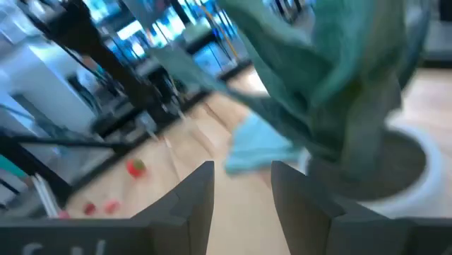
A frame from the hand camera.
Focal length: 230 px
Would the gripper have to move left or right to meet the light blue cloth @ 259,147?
Right.
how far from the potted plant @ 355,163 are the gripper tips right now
About 0.09 m.
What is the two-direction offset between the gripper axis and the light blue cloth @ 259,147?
0.05 m to the right; 0.10 m down.
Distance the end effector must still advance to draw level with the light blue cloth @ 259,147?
About 0.24 m.
